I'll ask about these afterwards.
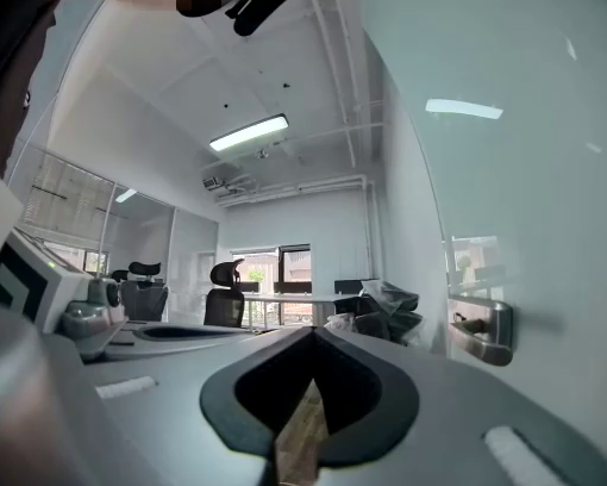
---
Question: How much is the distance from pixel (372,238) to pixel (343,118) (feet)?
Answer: 7.6 feet

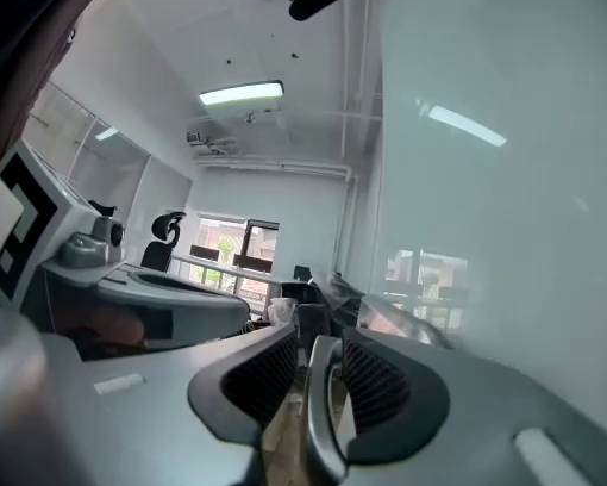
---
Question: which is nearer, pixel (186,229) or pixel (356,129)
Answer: Pixel (356,129)

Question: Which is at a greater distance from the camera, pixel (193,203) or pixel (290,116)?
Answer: Pixel (193,203)

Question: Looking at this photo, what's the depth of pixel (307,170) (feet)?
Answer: 11.5 feet

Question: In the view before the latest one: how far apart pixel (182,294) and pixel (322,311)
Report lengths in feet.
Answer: 9.5 feet

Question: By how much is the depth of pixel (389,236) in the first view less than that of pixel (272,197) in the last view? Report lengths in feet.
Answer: 1.9 feet

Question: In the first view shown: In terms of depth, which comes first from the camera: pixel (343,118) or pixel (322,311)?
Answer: Pixel (343,118)

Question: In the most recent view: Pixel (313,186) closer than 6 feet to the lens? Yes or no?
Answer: No

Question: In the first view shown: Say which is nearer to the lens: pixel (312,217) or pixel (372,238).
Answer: Pixel (372,238)

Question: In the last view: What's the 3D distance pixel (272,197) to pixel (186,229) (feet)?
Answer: 7.5 feet

